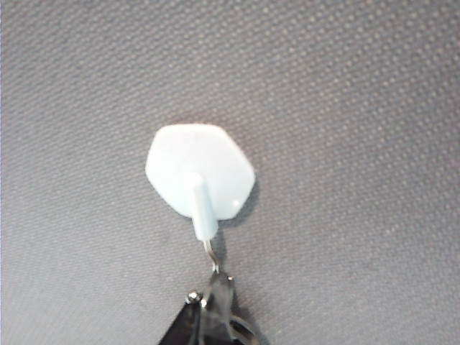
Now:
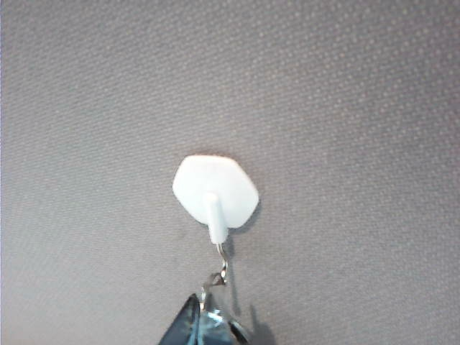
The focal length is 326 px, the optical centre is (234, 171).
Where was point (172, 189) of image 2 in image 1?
[147, 178]
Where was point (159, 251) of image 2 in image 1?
[139, 264]
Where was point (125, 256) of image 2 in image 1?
[99, 275]
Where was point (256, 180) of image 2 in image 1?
[251, 151]
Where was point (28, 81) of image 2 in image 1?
out of view
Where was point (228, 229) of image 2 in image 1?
[218, 221]
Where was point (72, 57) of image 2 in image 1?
[11, 13]
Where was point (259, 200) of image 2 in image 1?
[256, 179]
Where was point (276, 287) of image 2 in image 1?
[286, 295]
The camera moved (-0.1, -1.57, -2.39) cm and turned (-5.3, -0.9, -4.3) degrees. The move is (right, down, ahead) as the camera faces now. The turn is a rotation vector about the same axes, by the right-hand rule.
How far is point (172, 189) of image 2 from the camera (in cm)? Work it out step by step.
In image 1: (147, 178)
Lens distortion: small
Without the rotation = (147, 178) rotated by (5.3, 0.9, 4.3) degrees = (153, 142)
Parallax in y = 142 − 189 = -47 px
Pixels from centre = 142 − 171 = -29 px
Depth = (focal length × move down − pixels from centre × move ahead) ÷ parallax = (326 × (-1.57) − (-29) × (-2.39)) ÷ (-47) = (-511.82 − 69.31) ÷ (-47) = -581.13 ÷ (-47) = 12.4 cm
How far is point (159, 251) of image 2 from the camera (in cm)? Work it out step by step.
In image 1: (139, 264)
Lens distortion: small
Without the rotation = (139, 264) rotated by (5.3, 0.9, 4.3) degrees = (141, 225)
Parallax in y = 225 − 251 = -26 px
Pixels from centre = 225 − 171 = 54 px
Depth = (focal length × move down − pixels from centre × move ahead) ÷ parallax = (326 × (-1.57) − 54 × (-2.39)) ÷ (-26) = (-511.82 − (-129.06)) ÷ (-26) = -382.76 ÷ (-26) = 14.7 cm
